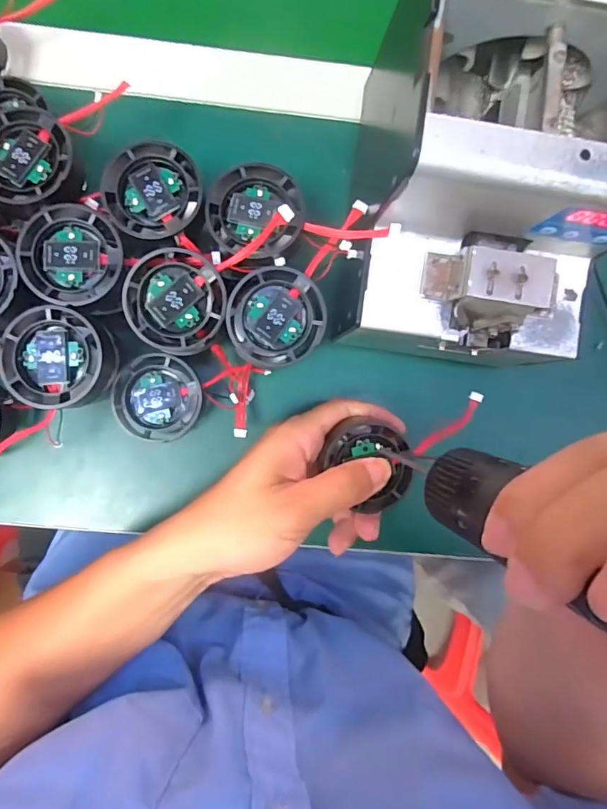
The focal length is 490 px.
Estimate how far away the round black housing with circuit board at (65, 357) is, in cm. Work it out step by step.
Edges: (0, 359), (117, 359)
True span ~ 6.6 cm
Span in pixels = 117 - 0 = 117 px
Distance = focal length * true span / span in pixels = 490 * 6.6 / 117 = 27.6 cm
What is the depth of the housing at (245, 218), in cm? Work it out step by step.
Edges: (253, 163), (253, 266)
True span ~ 5.6 cm
Span in pixels = 266 - 163 = 103 px
Distance = focal length * true span / span in pixels = 490 * 5.6 / 103 = 26.6 cm
